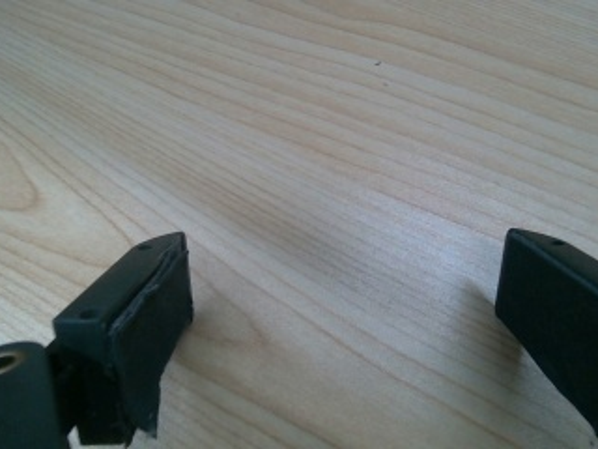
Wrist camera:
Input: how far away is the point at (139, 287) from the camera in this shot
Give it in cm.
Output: 6.8
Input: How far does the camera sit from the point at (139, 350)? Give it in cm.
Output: 6.6
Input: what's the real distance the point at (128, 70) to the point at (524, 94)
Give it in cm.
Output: 14.2
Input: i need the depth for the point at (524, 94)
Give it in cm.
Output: 13.9
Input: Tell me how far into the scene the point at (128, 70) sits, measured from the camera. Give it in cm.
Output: 15.1
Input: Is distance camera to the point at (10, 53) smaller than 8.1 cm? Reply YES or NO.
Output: NO
